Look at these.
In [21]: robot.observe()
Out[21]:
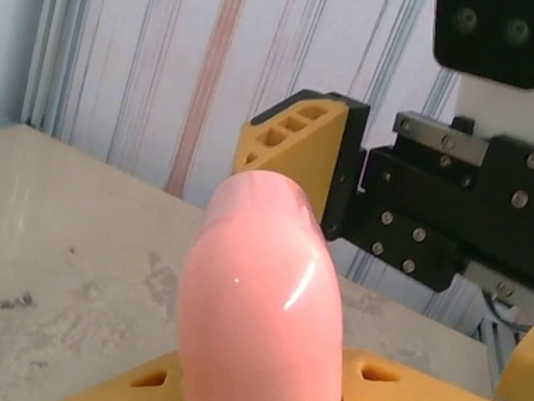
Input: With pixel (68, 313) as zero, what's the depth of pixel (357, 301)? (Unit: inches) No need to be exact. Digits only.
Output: 8
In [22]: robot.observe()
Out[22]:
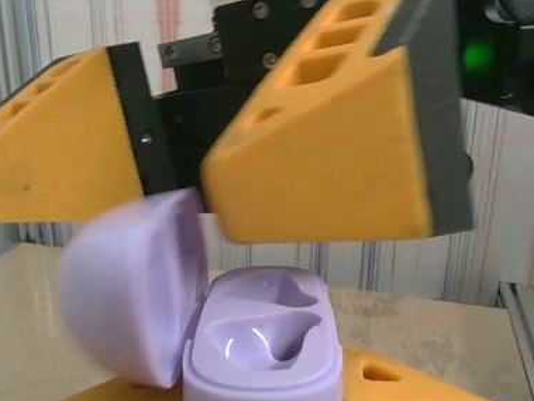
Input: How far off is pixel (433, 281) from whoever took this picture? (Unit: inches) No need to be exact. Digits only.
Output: 31
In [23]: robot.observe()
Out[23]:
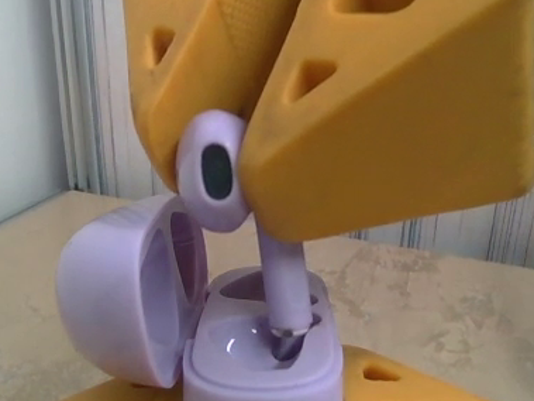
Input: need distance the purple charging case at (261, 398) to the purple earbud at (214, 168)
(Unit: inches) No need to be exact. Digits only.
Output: 1
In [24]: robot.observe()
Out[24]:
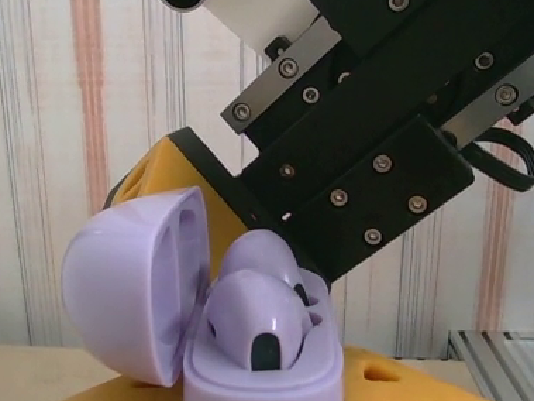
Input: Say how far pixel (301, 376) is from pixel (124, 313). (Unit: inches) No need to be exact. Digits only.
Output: 1
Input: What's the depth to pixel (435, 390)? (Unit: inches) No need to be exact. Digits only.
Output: 3
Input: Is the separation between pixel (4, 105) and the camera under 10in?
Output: No
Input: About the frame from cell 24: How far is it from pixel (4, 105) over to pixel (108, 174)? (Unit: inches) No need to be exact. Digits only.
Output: 6
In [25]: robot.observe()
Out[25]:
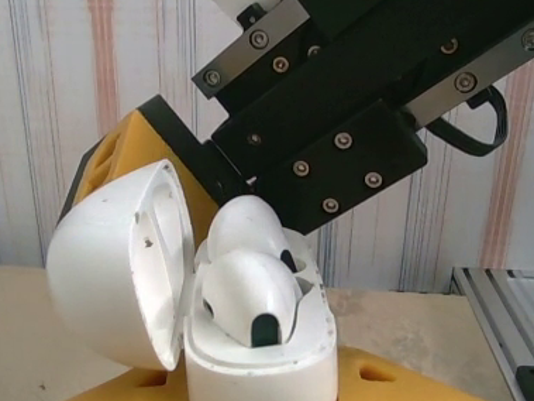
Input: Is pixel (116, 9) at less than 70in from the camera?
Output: Yes
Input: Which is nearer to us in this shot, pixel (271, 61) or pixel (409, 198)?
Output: pixel (271, 61)
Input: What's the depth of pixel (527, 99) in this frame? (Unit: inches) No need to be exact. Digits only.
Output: 27
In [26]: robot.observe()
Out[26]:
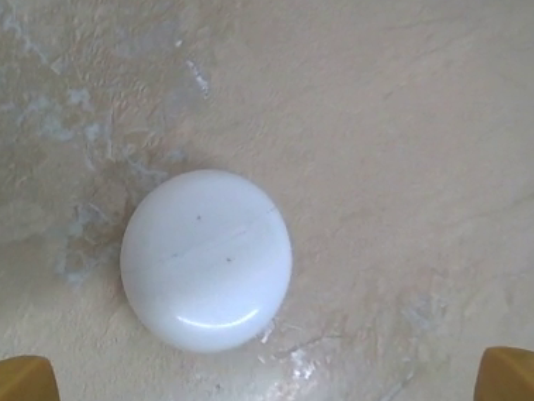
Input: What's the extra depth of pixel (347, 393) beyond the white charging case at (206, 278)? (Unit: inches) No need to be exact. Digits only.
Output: 2
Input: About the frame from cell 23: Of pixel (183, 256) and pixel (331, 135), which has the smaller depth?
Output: pixel (331, 135)
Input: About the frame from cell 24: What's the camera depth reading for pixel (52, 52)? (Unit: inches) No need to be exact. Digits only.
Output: 27
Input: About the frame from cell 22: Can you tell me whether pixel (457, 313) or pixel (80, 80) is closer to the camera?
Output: pixel (80, 80)
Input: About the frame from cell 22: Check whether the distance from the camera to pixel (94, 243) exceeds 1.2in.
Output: Yes
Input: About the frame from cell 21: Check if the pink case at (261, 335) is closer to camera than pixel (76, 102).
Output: Yes
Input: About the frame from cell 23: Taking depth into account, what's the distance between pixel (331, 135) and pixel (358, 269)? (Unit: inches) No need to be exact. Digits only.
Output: 25
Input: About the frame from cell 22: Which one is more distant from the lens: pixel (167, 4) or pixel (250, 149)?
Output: pixel (167, 4)
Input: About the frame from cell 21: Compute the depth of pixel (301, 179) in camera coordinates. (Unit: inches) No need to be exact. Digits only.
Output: 8
